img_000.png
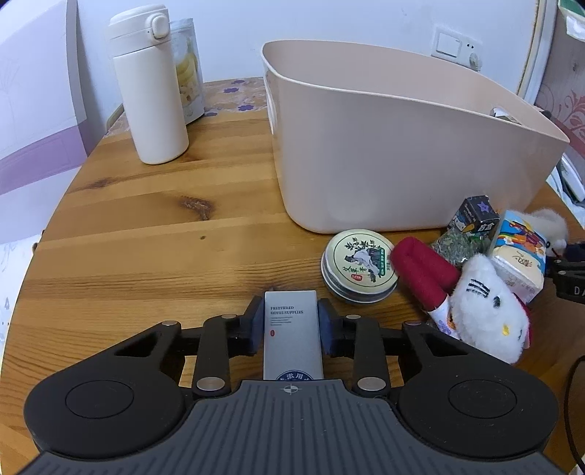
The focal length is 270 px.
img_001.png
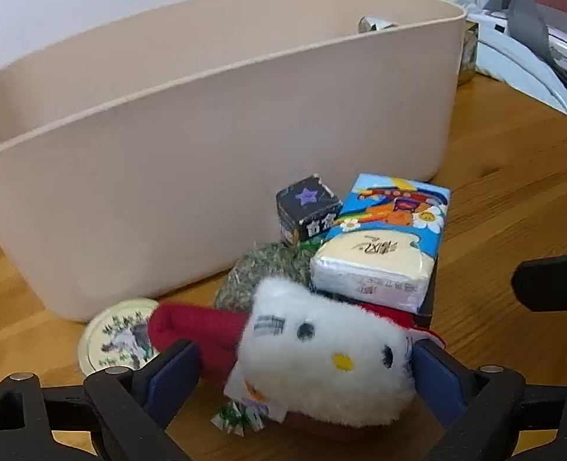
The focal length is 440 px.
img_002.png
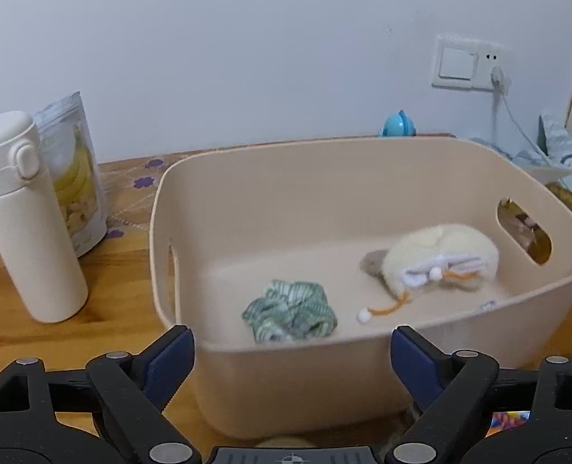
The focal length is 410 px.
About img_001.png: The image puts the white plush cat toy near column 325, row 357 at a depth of 0.135m.
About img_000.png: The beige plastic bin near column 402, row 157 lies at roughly 0.143m from the camera.
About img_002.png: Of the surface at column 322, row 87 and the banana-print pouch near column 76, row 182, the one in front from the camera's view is the banana-print pouch near column 76, row 182.
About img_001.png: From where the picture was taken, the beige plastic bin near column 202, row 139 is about 0.174m away.
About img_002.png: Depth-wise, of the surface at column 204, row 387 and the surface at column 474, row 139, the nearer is the surface at column 204, row 387.
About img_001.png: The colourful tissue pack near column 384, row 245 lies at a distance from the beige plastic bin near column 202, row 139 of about 0.085m.
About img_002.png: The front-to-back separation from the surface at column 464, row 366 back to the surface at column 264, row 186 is 0.256m.
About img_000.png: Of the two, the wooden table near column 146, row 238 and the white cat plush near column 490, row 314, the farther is the wooden table.
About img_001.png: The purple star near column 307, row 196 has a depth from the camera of 0.206m.
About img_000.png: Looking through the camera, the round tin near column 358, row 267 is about 0.168m away.
